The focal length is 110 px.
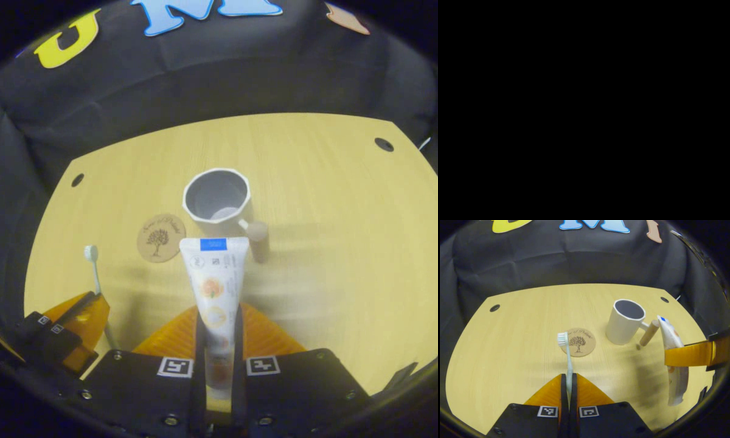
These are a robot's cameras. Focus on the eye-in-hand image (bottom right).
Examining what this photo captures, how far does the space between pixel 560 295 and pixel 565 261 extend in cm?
28.4

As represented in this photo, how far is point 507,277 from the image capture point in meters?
0.494

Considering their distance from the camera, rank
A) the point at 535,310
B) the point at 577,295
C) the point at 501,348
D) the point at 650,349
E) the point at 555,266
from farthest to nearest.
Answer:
the point at 555,266, the point at 577,295, the point at 535,310, the point at 650,349, the point at 501,348

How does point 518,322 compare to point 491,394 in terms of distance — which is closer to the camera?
point 491,394

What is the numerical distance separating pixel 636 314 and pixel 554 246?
0.590 m

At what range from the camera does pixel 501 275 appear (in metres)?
0.469

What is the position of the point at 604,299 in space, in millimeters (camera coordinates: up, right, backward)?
(146, 88, -459)

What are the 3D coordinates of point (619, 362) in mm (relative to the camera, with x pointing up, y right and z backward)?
(-96, 90, -262)

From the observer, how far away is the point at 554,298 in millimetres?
436

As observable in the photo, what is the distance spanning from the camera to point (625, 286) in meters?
0.580

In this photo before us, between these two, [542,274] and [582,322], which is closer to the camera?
[582,322]

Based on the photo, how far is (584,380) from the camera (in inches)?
4.85

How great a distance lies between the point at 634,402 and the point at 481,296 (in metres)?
1.041

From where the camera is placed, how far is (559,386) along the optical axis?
104 mm

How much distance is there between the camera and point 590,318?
14.33 inches

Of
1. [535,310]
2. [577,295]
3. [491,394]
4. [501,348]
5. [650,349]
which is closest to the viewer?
[491,394]

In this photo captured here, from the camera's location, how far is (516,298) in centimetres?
43.2

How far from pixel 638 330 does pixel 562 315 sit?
26.1cm

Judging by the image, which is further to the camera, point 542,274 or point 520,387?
point 542,274

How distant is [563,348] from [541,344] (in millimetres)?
62

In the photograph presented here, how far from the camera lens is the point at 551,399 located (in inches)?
3.07

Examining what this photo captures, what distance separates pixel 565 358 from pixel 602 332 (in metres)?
0.140

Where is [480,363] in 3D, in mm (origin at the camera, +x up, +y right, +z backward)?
(-116, -296, -198)
